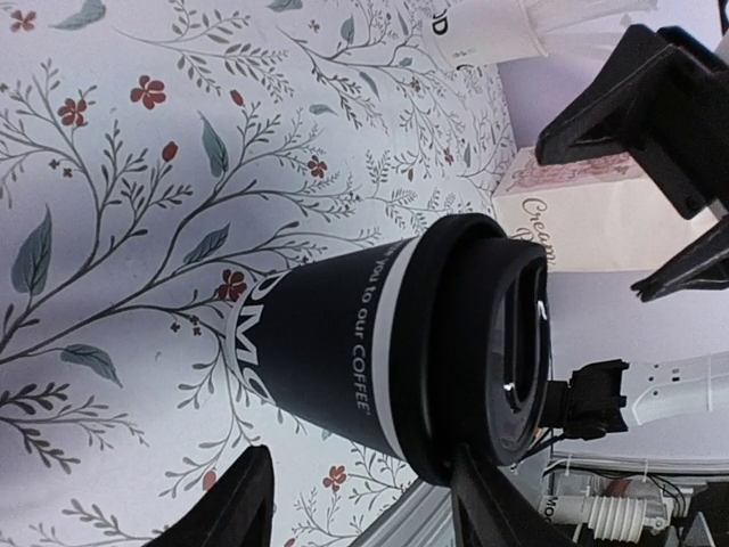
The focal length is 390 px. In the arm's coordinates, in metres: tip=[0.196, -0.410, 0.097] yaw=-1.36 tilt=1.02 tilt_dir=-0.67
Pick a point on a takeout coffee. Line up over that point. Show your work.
Takeout coffee: at (343, 354)
Spot straight below the gripper: (196, 406)
Offset right in the picture: about 0.004 m
Offset up in the picture: about 0.029 m
Picture right, in the arm's axes = (cos(yaw), sin(yaw)) = (cos(-1.36), sin(-1.36)) = (0.209, -0.978)
Picture up, in the arm's axes = (-sin(yaw), cos(yaw)) = (0.978, 0.209)
Move = offset right * picture right + offset up * picture up = 0.004 * (0.209, -0.978) + 0.029 * (0.978, 0.209) = (0.029, 0.002) m
Goal = tip + move = (0.196, -0.410) + (0.029, 0.002) = (0.225, -0.408) m
Distance to move = sqrt(0.029^2 + 0.002^2) = 0.029 m
Lined up to begin with (within 0.02 m)? 0.029 >= 0.02, so no
